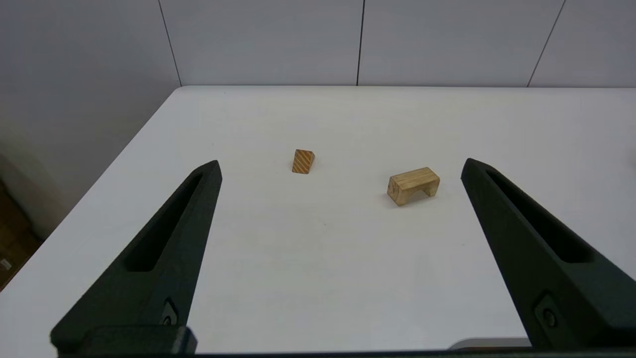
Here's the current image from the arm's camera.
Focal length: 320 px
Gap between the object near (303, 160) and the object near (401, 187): 4.6 inches
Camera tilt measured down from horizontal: 38°
